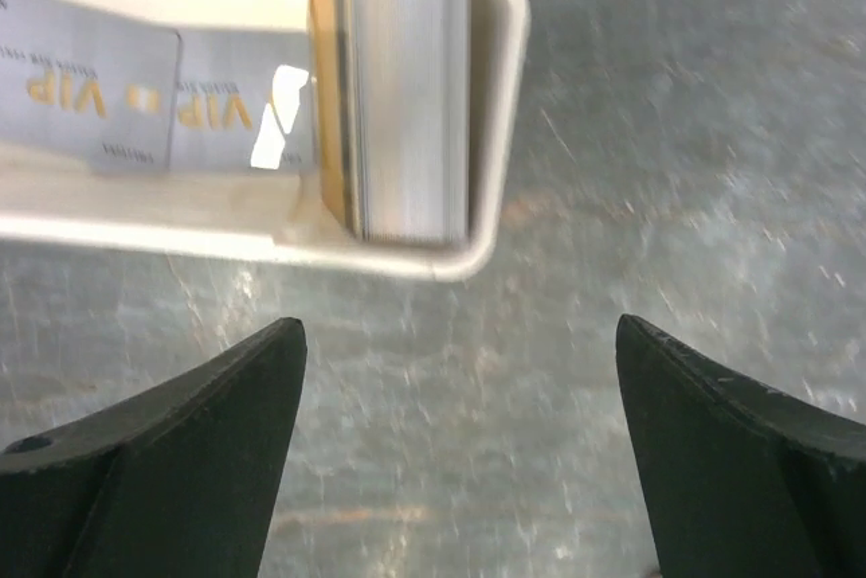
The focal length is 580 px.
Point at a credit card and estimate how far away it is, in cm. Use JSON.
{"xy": [43, 73], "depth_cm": 20.9}
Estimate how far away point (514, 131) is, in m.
0.243
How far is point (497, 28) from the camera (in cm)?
18.2
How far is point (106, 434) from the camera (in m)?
0.077
